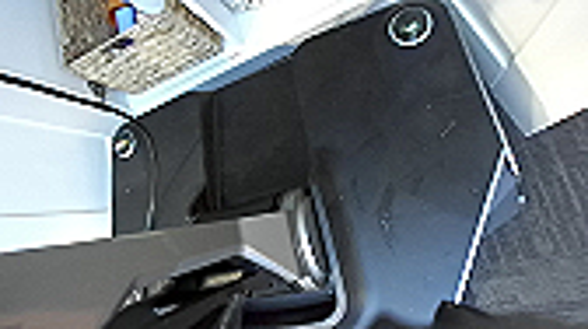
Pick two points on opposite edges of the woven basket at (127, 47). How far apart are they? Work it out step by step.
True size ≈ 37.3 cm
Edge pixels: (64, 47), (218, 47)
Apparent size = 218 − 64 = 154 px
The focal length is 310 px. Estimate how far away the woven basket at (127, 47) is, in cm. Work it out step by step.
Depth = focal length × true size / apparent size = 310 × 37.3 / 154 = 75.1 cm
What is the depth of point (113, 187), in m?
0.600
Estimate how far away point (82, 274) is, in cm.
15.2
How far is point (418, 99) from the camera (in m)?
0.403
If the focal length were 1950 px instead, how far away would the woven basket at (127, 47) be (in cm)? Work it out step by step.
Depth = focal length × true size / apparent size = 1950 × 37.3 / 154 = 472.3 cm
